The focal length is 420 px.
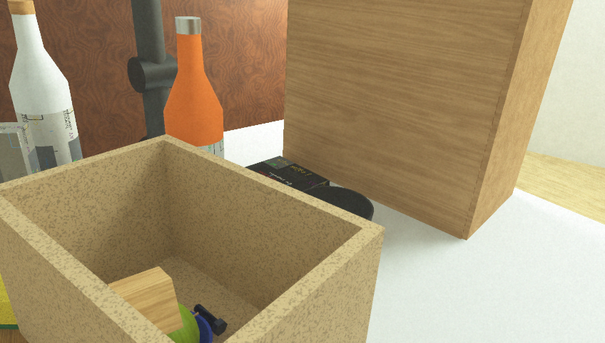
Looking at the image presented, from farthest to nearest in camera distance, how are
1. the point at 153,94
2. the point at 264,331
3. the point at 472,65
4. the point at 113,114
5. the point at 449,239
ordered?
the point at 113,114, the point at 153,94, the point at 449,239, the point at 472,65, the point at 264,331

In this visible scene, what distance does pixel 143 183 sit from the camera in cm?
49.0

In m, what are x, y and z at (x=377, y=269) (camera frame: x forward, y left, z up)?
(0.367, -0.066, -0.086)

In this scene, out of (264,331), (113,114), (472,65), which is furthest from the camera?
(113,114)

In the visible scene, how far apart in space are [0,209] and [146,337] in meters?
0.204

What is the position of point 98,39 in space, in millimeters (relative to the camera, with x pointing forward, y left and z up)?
(868, 426, 274)

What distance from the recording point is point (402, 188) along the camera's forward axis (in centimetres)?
68.7

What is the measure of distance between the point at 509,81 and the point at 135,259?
521 millimetres

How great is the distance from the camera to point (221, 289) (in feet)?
1.674

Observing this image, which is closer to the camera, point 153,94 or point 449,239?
point 449,239

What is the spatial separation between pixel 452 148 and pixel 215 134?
1.114ft

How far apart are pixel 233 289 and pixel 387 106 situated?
0.364 metres

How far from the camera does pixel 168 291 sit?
0.336m

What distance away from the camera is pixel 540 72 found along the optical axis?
632 mm

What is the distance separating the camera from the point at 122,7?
34.39 inches

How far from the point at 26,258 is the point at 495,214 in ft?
2.203

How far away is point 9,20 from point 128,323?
771mm

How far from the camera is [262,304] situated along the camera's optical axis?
0.476 metres

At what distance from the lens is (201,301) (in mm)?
491

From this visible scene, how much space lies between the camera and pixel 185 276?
1.730ft

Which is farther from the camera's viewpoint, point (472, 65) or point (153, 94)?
point (153, 94)

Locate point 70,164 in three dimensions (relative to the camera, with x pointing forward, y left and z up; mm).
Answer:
(423, 236, 7)
